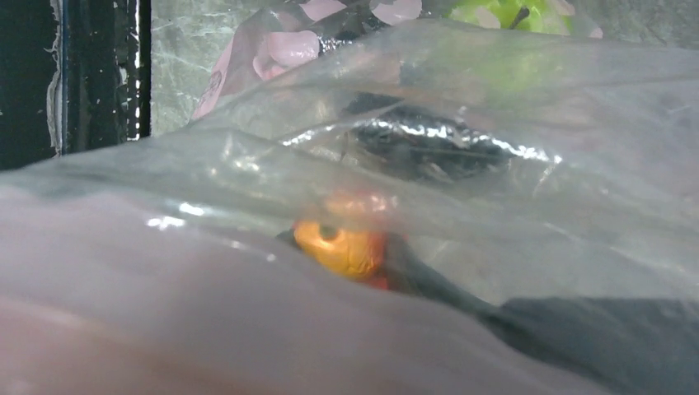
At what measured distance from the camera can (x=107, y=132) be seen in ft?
0.90

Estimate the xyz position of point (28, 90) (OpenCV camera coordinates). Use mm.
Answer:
(-258, -83, 279)

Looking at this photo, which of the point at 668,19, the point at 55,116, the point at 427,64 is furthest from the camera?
the point at 55,116

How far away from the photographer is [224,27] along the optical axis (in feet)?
0.90

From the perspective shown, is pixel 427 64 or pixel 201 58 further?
pixel 201 58

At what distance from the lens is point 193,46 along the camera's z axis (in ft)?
0.90

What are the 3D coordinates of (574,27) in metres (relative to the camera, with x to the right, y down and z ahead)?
(0.154, -0.119, 0.249)

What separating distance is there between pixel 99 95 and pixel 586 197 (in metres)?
0.36

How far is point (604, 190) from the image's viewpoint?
0.711ft

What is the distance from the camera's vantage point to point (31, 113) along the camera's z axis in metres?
0.28

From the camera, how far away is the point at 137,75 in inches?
10.89

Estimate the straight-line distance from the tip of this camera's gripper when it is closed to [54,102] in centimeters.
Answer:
28.0

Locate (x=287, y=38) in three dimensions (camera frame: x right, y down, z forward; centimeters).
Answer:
(-4.9, -11.3, 25.6)

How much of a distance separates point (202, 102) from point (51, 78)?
0.412ft

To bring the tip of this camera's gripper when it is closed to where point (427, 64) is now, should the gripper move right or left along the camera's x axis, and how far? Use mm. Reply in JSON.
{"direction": "right", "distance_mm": 50}

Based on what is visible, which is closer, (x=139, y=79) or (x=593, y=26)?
(x=593, y=26)

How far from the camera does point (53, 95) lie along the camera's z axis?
277mm

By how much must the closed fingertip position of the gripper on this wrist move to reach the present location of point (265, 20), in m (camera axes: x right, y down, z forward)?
(-0.062, -0.151, 0.117)

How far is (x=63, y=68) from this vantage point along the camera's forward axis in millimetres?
279

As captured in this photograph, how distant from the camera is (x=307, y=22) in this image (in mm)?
258

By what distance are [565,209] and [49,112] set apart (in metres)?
0.38

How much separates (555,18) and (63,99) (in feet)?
1.23

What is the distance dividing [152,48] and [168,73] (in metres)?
0.03

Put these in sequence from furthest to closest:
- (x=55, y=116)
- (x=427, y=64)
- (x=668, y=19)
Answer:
1. (x=55, y=116)
2. (x=668, y=19)
3. (x=427, y=64)

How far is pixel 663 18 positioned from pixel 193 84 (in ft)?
1.12
